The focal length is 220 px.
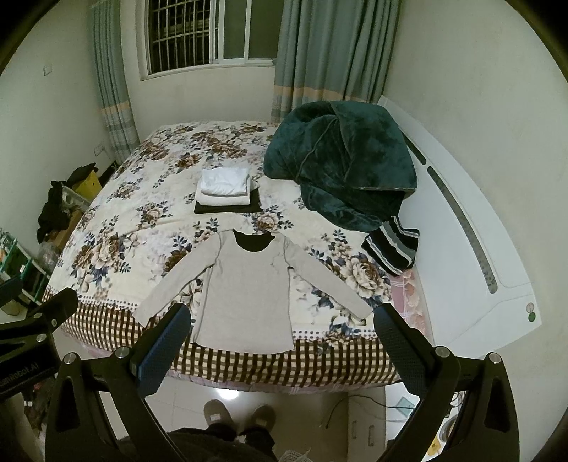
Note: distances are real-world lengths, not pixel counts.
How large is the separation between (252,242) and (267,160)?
553 mm

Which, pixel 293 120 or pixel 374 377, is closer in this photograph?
pixel 374 377

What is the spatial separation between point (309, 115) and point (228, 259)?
96.6cm

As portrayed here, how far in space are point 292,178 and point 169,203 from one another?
2.106 ft

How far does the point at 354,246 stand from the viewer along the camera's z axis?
2.805 ft

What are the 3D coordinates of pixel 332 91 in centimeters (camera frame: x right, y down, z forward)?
(39.2, -116.2, 138.6)

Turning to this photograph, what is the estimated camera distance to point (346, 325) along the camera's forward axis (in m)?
0.654

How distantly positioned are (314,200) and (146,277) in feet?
2.568

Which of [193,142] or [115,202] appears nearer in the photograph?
[115,202]

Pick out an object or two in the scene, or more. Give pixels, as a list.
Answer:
- white headboard [472,249]

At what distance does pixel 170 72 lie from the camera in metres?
1.286

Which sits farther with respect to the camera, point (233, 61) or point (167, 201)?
point (233, 61)

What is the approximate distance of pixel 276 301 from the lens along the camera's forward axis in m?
0.688

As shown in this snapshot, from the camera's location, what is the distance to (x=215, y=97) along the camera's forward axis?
1.521 m

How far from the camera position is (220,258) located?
2.498 feet

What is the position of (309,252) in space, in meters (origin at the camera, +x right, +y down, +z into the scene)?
(0.101, 0.040, 0.820)

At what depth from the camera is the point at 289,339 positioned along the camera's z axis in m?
0.617

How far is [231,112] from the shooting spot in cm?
163.4
